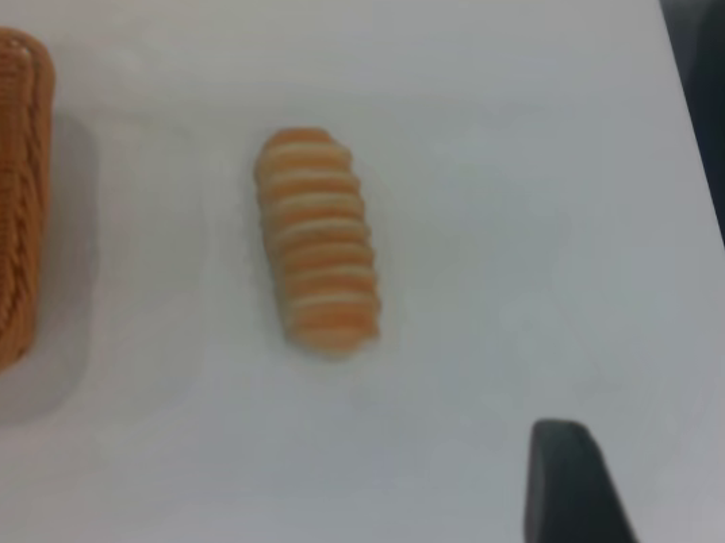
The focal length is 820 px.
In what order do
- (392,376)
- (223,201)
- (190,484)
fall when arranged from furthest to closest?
(223,201) → (392,376) → (190,484)

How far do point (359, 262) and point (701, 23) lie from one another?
42.5 centimetres

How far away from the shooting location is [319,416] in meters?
0.474

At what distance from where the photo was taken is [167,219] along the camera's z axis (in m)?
0.516

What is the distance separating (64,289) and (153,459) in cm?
11.7

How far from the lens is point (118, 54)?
56.4 cm

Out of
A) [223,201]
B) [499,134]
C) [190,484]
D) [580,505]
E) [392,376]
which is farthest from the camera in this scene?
[499,134]

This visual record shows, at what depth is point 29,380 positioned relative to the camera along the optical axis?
0.466 m

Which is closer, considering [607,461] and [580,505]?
[580,505]

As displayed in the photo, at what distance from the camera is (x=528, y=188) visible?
1.815 ft

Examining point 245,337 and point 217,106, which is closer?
point 245,337

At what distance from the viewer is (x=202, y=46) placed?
57.3 cm

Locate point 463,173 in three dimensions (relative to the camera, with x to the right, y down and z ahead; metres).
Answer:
(0.068, -0.066, 0.553)

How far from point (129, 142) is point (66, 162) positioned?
40 millimetres

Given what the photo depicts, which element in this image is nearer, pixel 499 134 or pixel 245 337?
pixel 245 337

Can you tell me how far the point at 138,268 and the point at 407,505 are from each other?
213mm

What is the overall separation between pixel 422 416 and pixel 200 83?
270mm

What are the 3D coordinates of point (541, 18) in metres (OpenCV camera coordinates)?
(0.133, -0.188, 0.614)

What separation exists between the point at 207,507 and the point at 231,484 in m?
0.017

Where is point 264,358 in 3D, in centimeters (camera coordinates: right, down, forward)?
(-5.8, 5.2, 48.5)

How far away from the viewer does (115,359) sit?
1.562 feet

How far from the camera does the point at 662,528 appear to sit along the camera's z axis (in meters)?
0.469

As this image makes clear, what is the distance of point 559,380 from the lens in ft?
1.638
